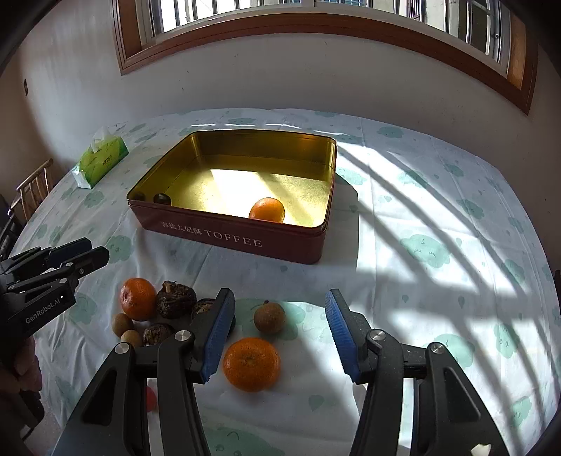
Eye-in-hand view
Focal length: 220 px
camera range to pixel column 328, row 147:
11.0 in
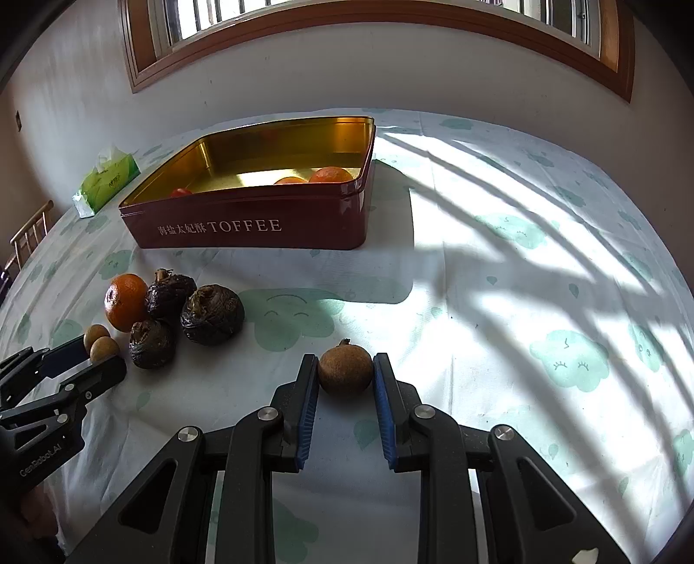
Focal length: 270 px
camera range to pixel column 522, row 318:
5.5 in
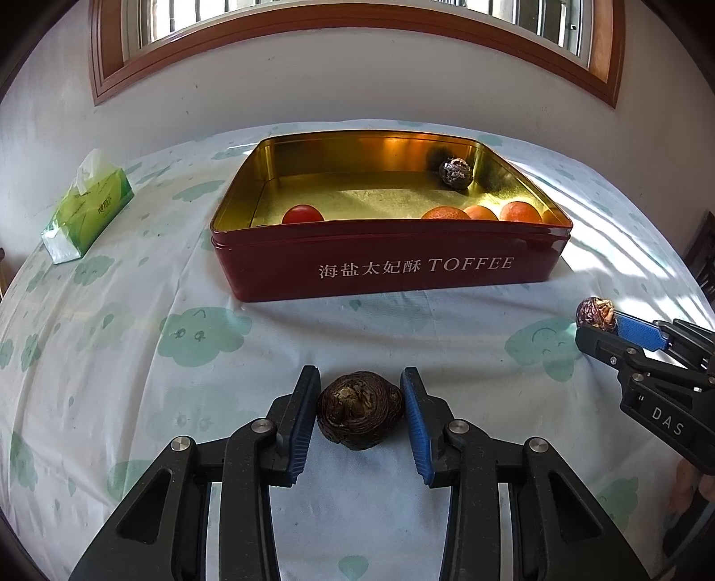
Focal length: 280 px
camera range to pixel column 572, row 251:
8.1 in
